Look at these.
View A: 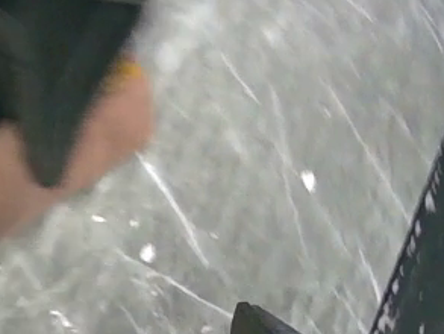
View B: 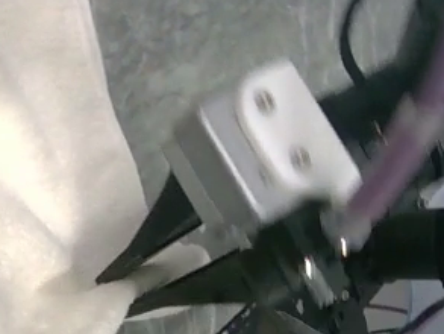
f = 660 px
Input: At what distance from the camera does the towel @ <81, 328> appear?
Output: The depth is 30.8 centimeters.
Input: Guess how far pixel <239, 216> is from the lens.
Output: Around 19.6 centimeters.
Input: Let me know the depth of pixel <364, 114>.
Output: Somewhere near 27.8 centimeters.
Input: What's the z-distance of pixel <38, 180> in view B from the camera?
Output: Approximately 32.7 centimeters.
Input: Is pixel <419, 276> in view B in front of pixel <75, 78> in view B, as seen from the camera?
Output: No
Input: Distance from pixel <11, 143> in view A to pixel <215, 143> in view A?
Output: Roughly 12.7 centimeters.
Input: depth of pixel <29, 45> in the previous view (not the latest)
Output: About 19.3 centimeters from the camera.
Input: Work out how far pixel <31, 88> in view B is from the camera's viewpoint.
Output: The depth is 33.6 centimeters.
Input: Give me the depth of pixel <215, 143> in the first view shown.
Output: Looks like 34.0 centimeters.
